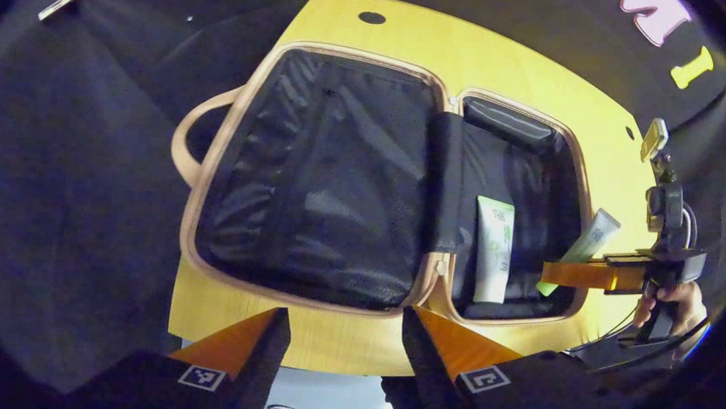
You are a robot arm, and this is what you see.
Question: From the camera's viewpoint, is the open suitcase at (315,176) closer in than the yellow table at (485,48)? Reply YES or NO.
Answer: YES

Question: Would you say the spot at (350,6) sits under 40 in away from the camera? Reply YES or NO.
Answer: YES

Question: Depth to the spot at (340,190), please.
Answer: ~25.7 cm

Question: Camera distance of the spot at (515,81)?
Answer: ~45.5 cm

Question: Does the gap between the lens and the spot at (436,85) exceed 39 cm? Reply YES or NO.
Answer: NO

